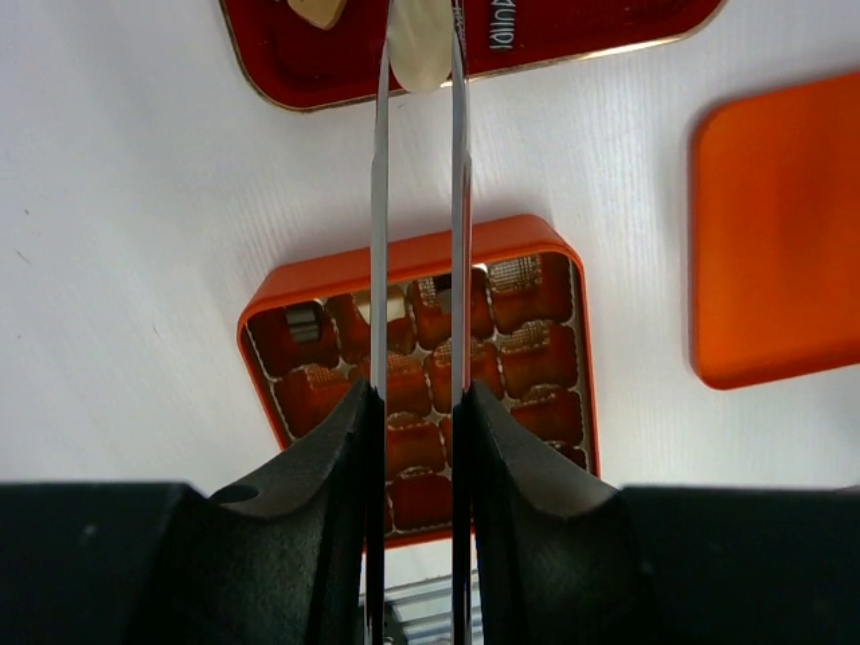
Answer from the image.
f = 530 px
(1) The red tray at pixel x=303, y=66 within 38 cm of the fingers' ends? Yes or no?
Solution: Yes
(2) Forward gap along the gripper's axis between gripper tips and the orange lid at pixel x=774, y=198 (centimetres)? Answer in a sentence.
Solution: Depth-wise, along the approach, the orange lid at pixel x=774, y=198 lies in front of the fingers by 17.2 cm.
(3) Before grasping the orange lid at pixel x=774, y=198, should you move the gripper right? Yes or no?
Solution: Yes
